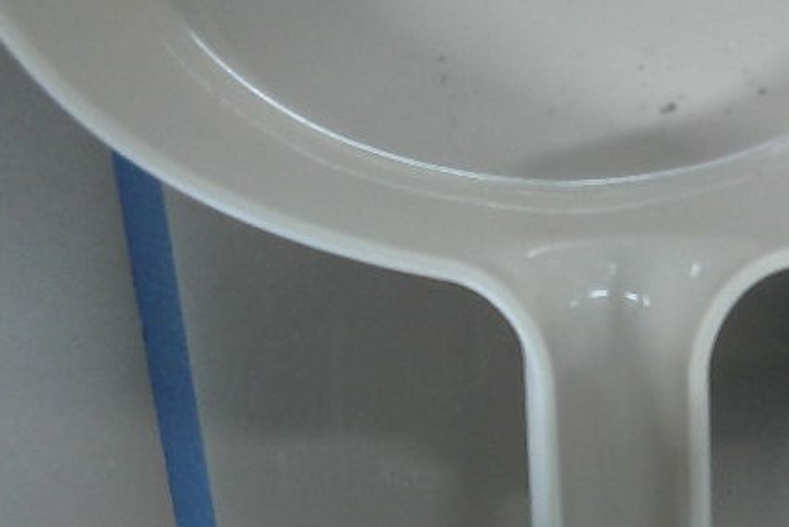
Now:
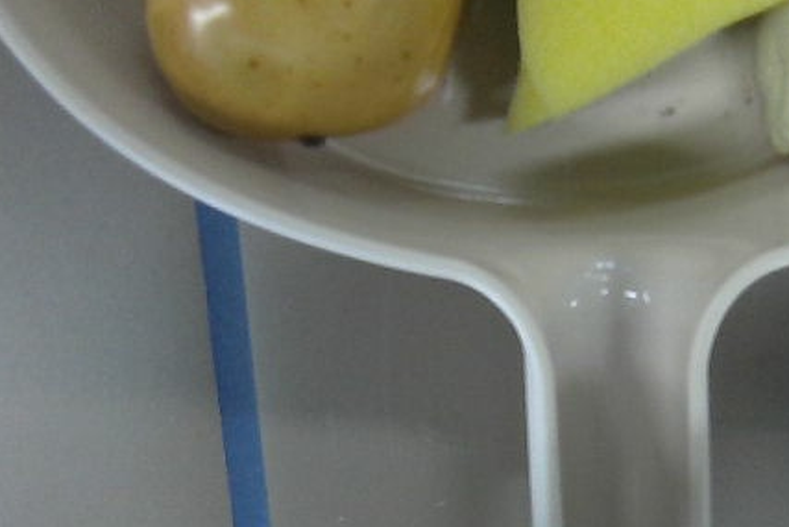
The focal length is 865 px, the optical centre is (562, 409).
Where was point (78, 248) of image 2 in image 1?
[4, 283]
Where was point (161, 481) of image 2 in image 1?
[107, 525]
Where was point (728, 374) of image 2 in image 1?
hidden
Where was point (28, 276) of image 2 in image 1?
out of view
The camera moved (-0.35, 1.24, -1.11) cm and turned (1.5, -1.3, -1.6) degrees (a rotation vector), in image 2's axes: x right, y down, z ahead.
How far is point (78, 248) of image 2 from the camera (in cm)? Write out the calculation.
Same point in image 1: (4, 283)
Lens distortion: small
Without the rotation = (4, 283) rotated by (-1.5, 1.3, 1.6) degrees = (37, 293)
Parallax in y = 293 - 248 = 45 px
Pixels from centre = 293 - 409 = -116 px
Depth = (focal length * move down - pixels from centre * move ahead) / parallax = (865 * 1.24 - (-116) * (-1.11)) / 45 = (1072.6 - 128.76) / 45 = 943.84 / 45 = 21.0 cm
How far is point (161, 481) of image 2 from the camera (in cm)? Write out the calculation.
Same point in image 1: (107, 525)
Lens distortion: small
Without the rotation = (107, 525) rotated by (-1.5, 1.3, 1.6) degrees = (127, 534)
Parallax in y = 534 - 481 = 53 px
Pixels from centre = 534 - 409 = 125 px
Depth = (focal length * move down - pixels from centre * move ahead) / parallax = (865 * 1.24 - 125 * (-1.11)) / 53 = (1072.6 - (-138.75)) / 53 = 1211.35 / 53 = 22.9 cm
